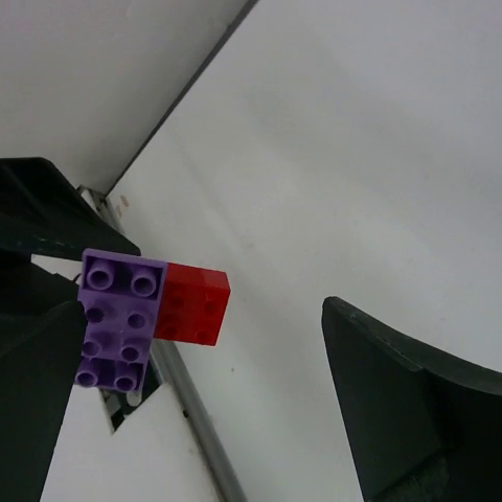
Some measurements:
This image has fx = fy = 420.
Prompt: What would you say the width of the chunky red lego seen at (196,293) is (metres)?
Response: Roughly 0.026m.

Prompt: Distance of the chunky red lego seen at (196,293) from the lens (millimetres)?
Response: Its depth is about 163mm.

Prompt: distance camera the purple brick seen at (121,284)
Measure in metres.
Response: About 0.158m.

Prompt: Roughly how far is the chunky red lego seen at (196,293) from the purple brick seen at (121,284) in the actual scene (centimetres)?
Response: Best guess: 2.9cm.

